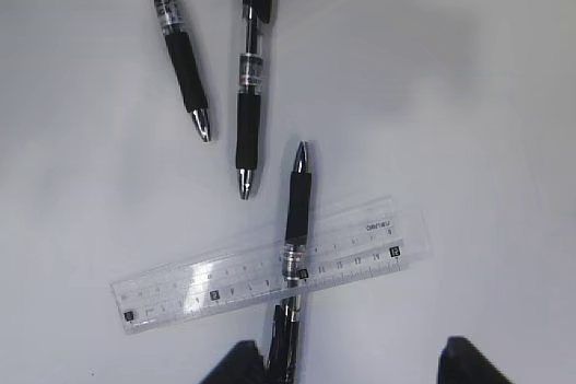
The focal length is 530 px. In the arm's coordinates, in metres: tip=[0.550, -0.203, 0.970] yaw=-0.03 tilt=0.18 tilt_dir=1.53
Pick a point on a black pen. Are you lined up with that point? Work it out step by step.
Black pen: pixel (171, 21)
Going straight down, the gripper lands at: (339, 209)
Error right in the picture ≈ -0.082 m
Error up in the picture ≈ 0.095 m
Picture right, in the arm's axes = (cos(yaw), sin(yaw)) = (cos(-0.03), sin(-0.03)) = (1.000, -0.030)
Picture up, in the arm's axes = (-sin(yaw), cos(yaw)) = (0.030, 1.000)
Move = error right · picture right + error up · picture up = -0.082 · (1.000, -0.030) + 0.095 · (0.030, 1.000) = (-0.079, 0.097) m
Goal = tip + move = (0.550, -0.203) + (-0.079, 0.097) = (0.471, -0.106) m
Distance to move = √((-0.079)² + 0.097²) = 0.125 m
Lined up (within 0.02 m)? 0.125 ≥ 0.02, so no
